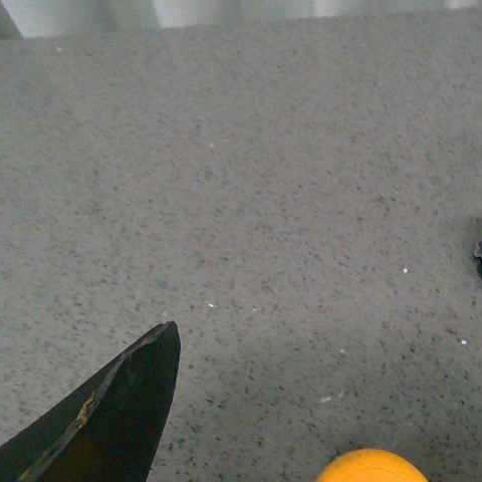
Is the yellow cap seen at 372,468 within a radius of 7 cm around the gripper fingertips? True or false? true
